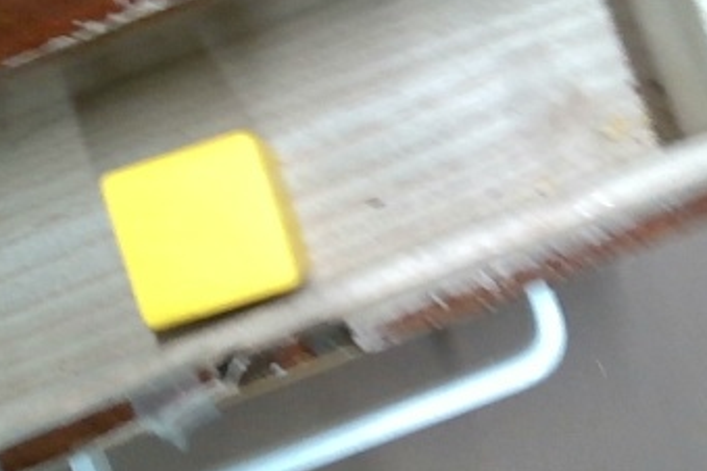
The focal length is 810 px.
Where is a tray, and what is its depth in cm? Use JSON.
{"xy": [447, 109], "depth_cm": 28.7}
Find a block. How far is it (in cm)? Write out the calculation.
Location: (199, 228)
Edges: (180, 149), (233, 312)
Apparent span = √((233 - 180)² + (312 - 149)²) = 171 px
Physical span ≈ 5.1 cm
Distance from the camera = focal length × physical span / apparent span = 810 × 5.1 / 171 = 24.2 cm
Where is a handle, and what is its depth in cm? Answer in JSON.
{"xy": [359, 432], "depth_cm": 25.7}
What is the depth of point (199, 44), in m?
0.287
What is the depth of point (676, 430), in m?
0.410
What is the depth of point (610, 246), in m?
0.222
